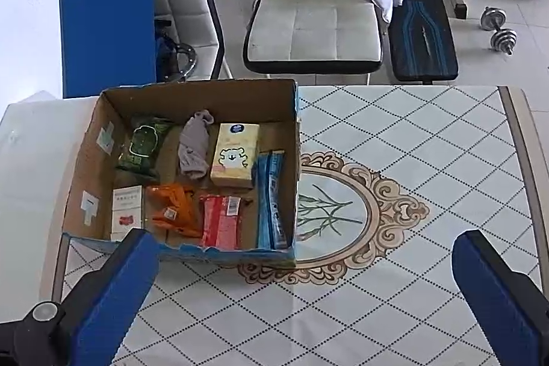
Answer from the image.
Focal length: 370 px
**Question:** which direction does the oval emblem need to be dragged to reach the grey sock, right or left?
**Answer:** left

**Question:** To bring the yellow tissue pack to the oval emblem, is the motion to the right or to the left in the image?
**Answer:** right

**Question:** If someone slid the oval emblem over to the yellow tissue pack, would it travel up or down in the frame?
**Answer:** up

**Question:** Which direction in the image, down or up, should the grey sock be moved toward the oval emblem?
**Answer:** down

